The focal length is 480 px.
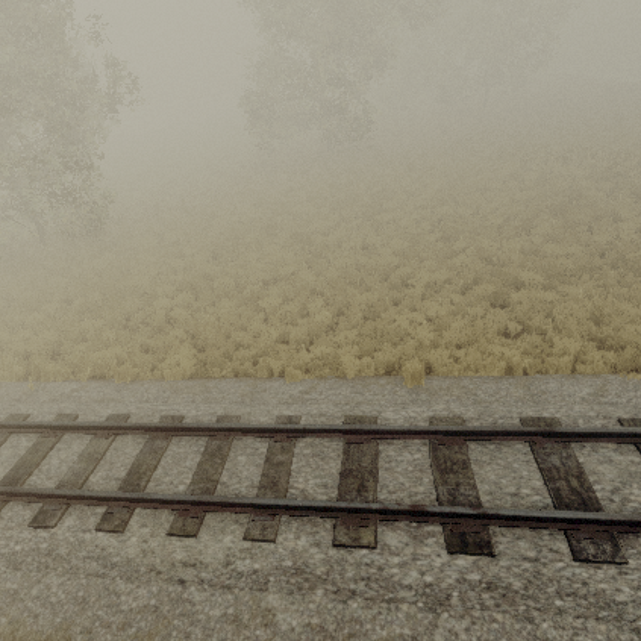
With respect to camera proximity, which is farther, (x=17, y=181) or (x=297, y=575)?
(x=17, y=181)

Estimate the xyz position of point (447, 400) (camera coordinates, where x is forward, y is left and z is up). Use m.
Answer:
(8.73, -2.21, -1.43)

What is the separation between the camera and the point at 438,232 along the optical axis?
1680cm

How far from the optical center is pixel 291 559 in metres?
5.99

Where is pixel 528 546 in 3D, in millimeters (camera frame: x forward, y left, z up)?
(5959, -2455, -2706)

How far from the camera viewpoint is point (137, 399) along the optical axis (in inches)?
375

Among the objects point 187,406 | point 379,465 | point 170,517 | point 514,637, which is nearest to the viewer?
point 514,637

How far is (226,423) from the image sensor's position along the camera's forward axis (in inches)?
316

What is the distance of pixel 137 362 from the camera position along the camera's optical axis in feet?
36.6

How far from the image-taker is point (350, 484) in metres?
6.92

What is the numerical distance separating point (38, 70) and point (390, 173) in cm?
1654

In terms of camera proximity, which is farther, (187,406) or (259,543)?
(187,406)

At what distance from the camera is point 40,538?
649 centimetres

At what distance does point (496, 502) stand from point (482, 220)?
43.8 ft

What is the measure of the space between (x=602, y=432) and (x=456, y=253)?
9.31 meters

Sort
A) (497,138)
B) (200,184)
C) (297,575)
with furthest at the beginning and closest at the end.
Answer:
(497,138)
(200,184)
(297,575)

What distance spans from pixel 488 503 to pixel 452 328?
515cm

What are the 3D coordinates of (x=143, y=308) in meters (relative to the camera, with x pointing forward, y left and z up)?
(14.59, 5.51, 0.36)

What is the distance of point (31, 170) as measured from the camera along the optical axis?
56.4ft

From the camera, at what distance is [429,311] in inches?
473

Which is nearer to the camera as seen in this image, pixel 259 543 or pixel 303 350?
pixel 259 543

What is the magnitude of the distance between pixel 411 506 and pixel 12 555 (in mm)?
5486

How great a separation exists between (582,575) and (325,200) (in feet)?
61.8
